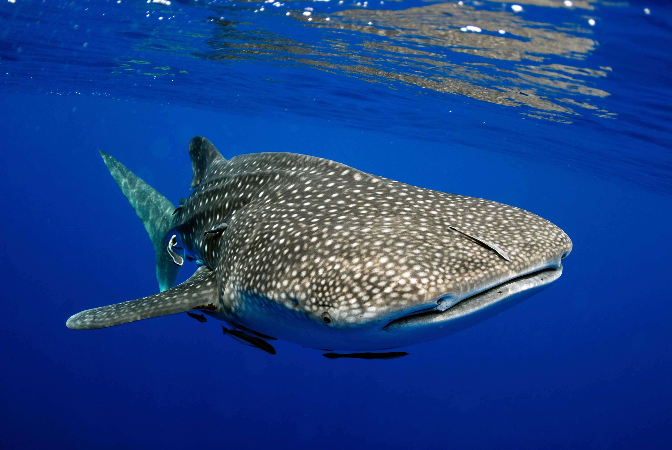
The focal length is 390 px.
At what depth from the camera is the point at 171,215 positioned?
5.28 meters

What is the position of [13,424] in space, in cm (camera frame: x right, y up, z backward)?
(-1455, -897, -1758)

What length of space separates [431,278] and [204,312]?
2119 millimetres

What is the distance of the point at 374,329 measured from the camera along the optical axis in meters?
1.98

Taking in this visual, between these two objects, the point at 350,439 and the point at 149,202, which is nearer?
the point at 149,202

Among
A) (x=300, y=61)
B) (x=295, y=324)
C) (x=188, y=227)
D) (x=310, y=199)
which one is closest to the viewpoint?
(x=295, y=324)

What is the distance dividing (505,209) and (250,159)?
8.64 ft

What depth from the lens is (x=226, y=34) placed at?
424 inches

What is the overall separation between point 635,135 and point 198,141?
1586 cm

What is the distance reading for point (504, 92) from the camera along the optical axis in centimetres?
1305

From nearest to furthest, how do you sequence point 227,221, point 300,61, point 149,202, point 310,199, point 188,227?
point 310,199 → point 227,221 → point 188,227 → point 149,202 → point 300,61

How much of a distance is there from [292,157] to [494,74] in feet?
32.0

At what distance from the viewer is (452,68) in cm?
1143

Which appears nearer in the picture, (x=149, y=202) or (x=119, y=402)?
(x=149, y=202)

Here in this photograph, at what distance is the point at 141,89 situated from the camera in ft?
79.7

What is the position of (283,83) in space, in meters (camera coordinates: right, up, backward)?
(-2.25, 6.11, -16.84)

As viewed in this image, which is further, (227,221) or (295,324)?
(227,221)

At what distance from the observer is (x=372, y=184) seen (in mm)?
2947

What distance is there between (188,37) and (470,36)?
26.3 feet

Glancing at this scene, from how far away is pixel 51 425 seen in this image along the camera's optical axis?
17844mm

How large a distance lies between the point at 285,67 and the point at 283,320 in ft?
43.2

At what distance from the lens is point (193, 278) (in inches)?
138

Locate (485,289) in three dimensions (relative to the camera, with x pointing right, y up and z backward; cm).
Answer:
(73, -32, -191)
